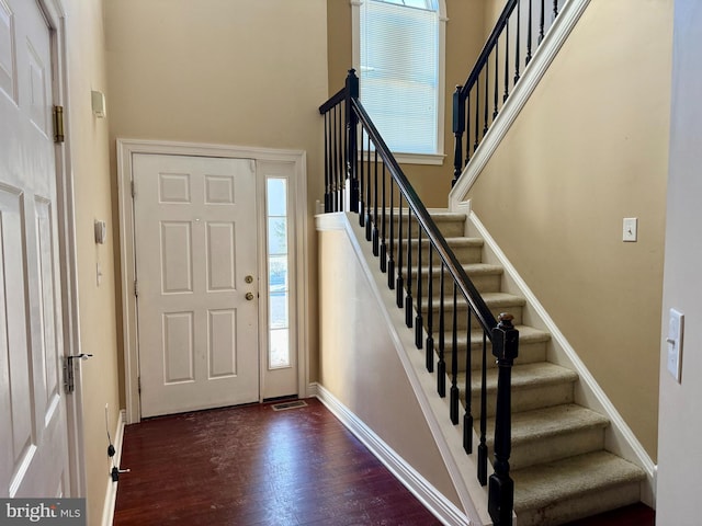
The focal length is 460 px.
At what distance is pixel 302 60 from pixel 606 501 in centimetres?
356

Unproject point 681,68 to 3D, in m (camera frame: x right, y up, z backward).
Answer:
(0.64, 0.38, -0.89)

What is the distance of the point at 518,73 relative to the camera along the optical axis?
320 cm

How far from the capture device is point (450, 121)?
487 centimetres

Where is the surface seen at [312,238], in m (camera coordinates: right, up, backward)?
(-0.32, 0.20, -3.80)

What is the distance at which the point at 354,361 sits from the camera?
3.17m

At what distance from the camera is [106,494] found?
2.17 m

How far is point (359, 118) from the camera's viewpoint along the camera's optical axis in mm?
3168

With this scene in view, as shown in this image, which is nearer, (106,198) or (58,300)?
(58,300)

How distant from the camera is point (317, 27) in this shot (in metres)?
3.74

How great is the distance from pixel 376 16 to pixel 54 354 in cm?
434

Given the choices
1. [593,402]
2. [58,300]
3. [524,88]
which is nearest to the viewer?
[58,300]

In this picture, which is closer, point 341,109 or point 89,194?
point 89,194

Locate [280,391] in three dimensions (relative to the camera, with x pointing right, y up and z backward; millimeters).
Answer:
(-582, -1061, -3783)

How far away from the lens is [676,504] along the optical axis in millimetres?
893

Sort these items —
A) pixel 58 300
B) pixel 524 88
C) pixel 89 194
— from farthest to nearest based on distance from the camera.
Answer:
pixel 524 88, pixel 89 194, pixel 58 300

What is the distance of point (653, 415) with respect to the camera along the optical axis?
2275mm

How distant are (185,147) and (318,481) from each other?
96.9 inches

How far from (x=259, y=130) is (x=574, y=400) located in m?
2.89

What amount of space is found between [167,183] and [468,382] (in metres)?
2.55

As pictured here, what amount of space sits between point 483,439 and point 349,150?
84.2 inches

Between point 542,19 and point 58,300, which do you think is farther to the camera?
point 542,19

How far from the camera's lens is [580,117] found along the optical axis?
8.80 feet
